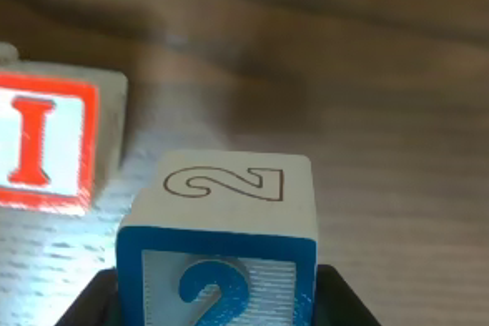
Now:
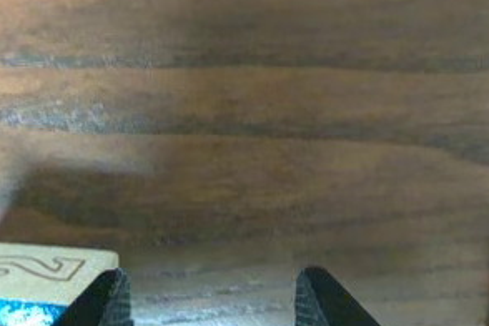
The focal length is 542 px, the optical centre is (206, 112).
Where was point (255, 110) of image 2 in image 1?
[397, 7]
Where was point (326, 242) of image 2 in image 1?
[432, 121]
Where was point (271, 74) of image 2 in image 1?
out of view
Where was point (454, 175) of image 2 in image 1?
out of view
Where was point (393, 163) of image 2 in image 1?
out of view
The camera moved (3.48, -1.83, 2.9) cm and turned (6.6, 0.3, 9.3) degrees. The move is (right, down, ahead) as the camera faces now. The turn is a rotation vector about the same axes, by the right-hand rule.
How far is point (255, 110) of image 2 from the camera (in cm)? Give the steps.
In image 1: (397, 7)
Lens distortion: small
Without the rotation = (397, 7) rotated by (-6.6, -0.3, -9.3) degrees = (376, 42)
Shift in x = 376 − 255 = 121 px
Pixels from centre = 376 − 206 = 170 px
Depth = (focal length × move right − pixels from centre × move ahead) ÷ shift = (542 × 3.48 − 170 × 2.9) ÷ 121 = (1886.16 − 493) ÷ 121 = 1393.16 ÷ 121 = 11.5 cm
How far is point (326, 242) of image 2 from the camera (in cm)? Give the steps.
In image 1: (432, 121)
Lens distortion: small
Without the rotation = (432, 121) rotated by (-6.6, -0.3, -9.3) degrees = (433, 147)
Shift in x = 433 − 326 = 107 px
Pixels from centre = 433 − 206 = 227 px
Depth = (focal length × move right − pixels from centre × move ahead) ÷ shift = (542 × 3.48 − 227 × 2.9) ÷ 107 = (1886.16 − 658.3) ÷ 107 = 1227.86 ÷ 107 = 11.5 cm
